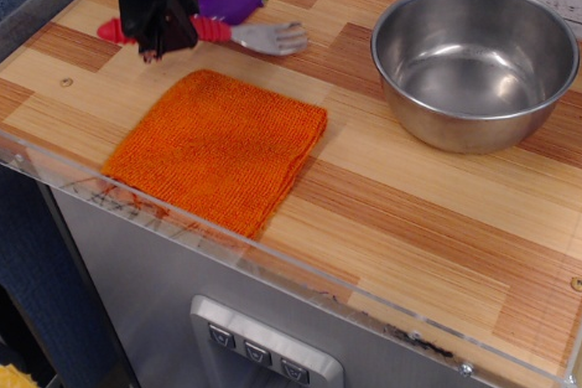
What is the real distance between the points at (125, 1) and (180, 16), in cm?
3.7
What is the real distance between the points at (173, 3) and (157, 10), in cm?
1.3
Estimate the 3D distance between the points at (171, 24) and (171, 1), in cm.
1.3
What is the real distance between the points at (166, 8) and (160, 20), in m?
0.01
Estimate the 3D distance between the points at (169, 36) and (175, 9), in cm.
2.9
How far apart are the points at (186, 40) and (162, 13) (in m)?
0.03
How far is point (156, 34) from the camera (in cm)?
42.7
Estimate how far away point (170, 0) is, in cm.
43.3
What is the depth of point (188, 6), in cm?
48.9
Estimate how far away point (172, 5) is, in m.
0.43
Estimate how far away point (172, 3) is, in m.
0.43
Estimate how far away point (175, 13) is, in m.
0.44
